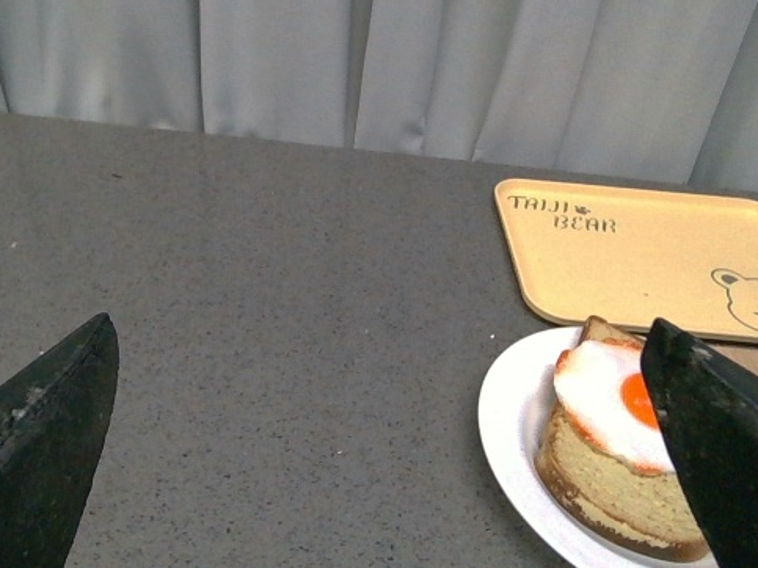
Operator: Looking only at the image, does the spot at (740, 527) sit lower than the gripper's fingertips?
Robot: yes
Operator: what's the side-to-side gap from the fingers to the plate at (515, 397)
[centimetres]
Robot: right 12.2 centimetres
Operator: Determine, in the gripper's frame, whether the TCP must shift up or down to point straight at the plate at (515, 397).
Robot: down
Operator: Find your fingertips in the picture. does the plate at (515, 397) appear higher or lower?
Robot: lower
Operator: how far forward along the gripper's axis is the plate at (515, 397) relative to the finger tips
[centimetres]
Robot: 22.3 centimetres
